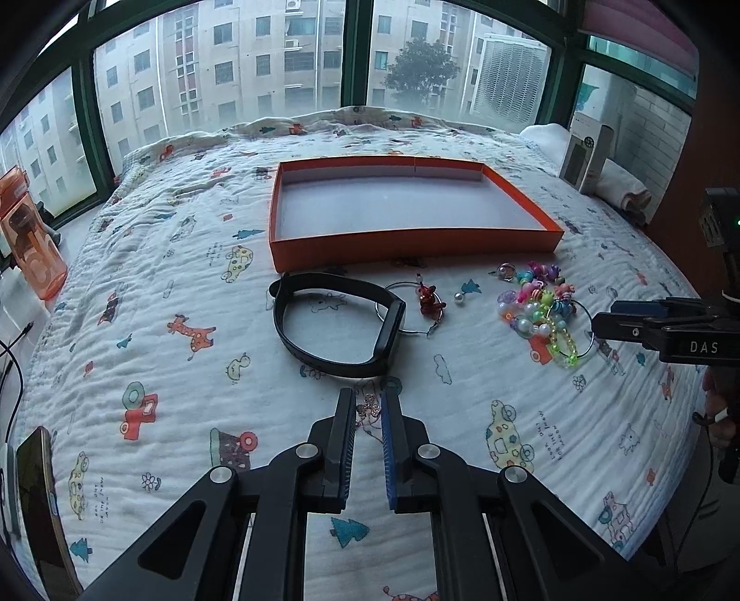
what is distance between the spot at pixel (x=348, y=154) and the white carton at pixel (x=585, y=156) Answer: Somewhere around 19.4 in.
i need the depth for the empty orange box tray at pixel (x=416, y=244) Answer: 9.1 in.
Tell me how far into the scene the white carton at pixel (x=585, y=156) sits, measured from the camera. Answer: Somewhere near 15.4 in.
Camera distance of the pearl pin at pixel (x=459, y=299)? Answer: Depth: 8.2 in.
